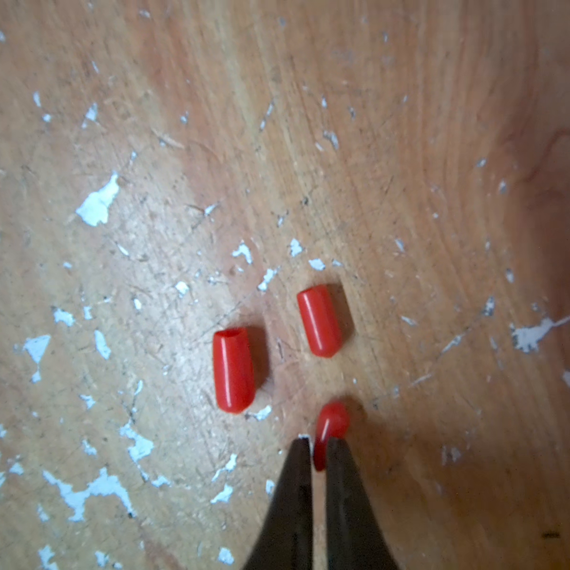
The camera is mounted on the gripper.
To get the tool pointing straight at the tiny red-orange plastic sleeve @ (331, 423), which way do I go and by how much in centimeters? Leave out the unit. Count right and down as positive.
Answer: 0.1, -0.6
how much further forward from the gripper tips to the tiny red-orange plastic sleeve @ (331, 423)
Use centimeters. Leave out the unit.
Answer: 0.7
